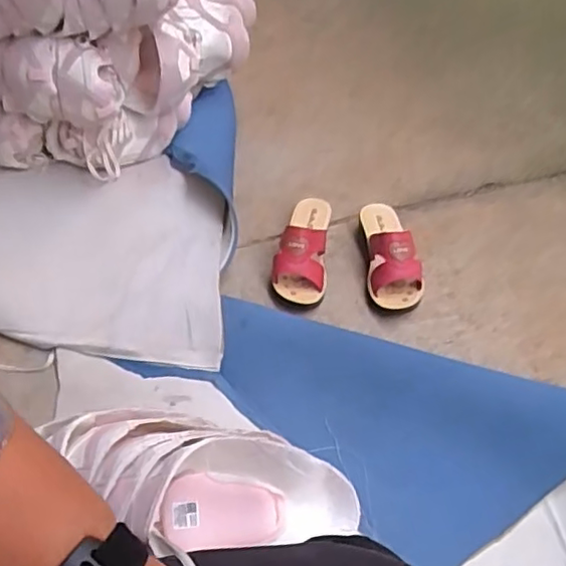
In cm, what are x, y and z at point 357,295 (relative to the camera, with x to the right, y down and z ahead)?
(11.6, 2.7, 104.1)

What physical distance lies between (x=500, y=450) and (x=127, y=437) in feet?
1.633

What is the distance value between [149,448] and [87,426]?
0.083 m

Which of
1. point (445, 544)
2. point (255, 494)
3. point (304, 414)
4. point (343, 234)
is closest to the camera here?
point (255, 494)

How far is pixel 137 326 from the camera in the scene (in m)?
0.957

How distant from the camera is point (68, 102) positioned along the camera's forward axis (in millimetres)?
1052

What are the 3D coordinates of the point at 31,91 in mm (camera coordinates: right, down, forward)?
(-401, -291, 1059)

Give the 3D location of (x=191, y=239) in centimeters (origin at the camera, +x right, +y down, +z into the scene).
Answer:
(-15.4, -6.3, 107.3)

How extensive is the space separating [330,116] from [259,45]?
0.294 metres

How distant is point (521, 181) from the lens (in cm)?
127.9

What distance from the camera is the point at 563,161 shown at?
52.20 inches

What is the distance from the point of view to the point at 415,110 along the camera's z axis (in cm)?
137.7

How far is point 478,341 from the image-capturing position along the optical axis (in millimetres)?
998

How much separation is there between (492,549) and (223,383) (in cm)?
42.2

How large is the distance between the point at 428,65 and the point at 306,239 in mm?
668

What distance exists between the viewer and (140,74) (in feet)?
3.834

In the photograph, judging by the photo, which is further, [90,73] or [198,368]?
[90,73]

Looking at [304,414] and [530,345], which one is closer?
[304,414]

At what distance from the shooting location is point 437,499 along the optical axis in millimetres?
800

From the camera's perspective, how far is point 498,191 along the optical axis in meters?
1.256

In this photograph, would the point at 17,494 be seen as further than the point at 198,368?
No

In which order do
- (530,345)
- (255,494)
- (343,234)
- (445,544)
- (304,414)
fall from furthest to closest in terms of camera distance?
(343,234) > (530,345) > (304,414) > (445,544) > (255,494)

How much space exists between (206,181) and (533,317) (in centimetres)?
57.1
